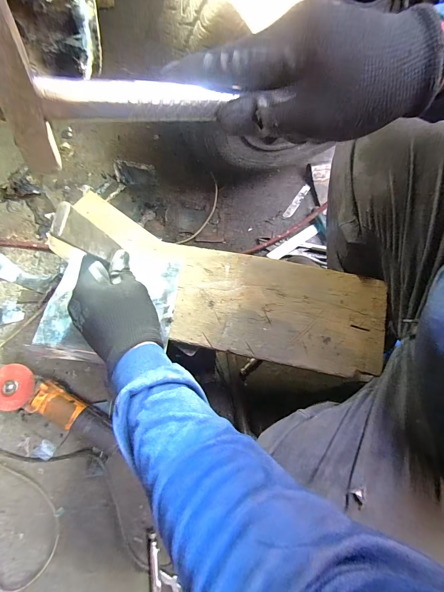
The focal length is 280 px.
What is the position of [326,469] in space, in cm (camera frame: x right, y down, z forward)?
(10.0, 16.4, 27.8)

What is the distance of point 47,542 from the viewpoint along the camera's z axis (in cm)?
60.0

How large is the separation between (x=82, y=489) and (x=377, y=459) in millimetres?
600

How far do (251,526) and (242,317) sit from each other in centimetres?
26.8

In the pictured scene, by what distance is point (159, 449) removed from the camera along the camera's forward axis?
22.8cm

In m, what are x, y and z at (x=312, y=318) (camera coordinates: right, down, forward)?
(0.138, 0.032, 0.433)

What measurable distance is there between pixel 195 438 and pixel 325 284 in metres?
0.314

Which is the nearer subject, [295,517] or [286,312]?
[295,517]

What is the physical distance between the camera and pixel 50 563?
1.940ft

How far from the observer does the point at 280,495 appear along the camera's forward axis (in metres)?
0.208

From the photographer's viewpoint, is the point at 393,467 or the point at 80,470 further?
the point at 80,470

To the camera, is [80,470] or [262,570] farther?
[80,470]

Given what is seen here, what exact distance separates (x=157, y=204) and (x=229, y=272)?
42.2cm

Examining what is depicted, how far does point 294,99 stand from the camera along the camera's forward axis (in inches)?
7.47

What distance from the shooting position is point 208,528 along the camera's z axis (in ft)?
0.605

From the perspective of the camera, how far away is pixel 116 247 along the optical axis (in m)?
0.358

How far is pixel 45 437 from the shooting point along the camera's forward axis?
2.039 ft

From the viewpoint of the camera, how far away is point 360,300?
1.462 feet

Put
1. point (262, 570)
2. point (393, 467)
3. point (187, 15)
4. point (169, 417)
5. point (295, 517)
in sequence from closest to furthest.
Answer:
point (262, 570) → point (295, 517) → point (169, 417) → point (393, 467) → point (187, 15)

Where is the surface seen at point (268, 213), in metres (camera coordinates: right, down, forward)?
(0.133, -0.236, 0.798)

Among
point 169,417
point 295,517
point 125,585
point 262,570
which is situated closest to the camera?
point 262,570

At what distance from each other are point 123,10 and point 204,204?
0.763 meters

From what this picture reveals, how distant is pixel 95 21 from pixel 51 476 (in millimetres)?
799
